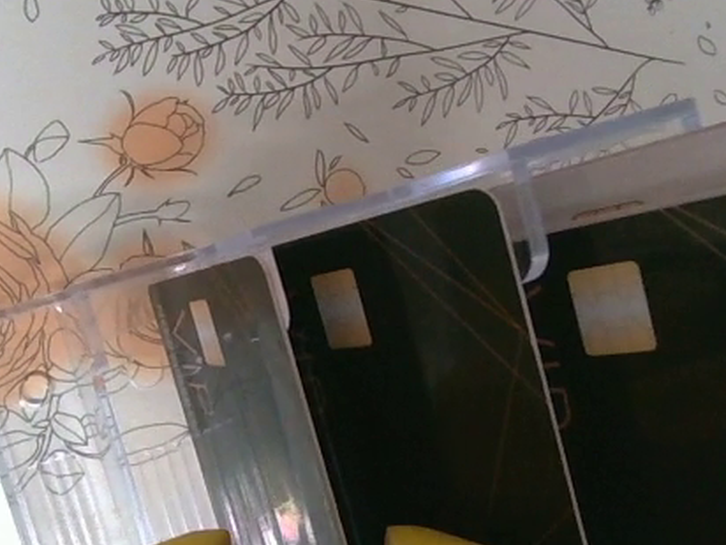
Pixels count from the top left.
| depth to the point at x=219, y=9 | 6.3 inches |
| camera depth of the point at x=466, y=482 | 3.5 inches |
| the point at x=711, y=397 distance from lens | 3.2 inches |
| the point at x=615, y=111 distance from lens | 7.7 inches |
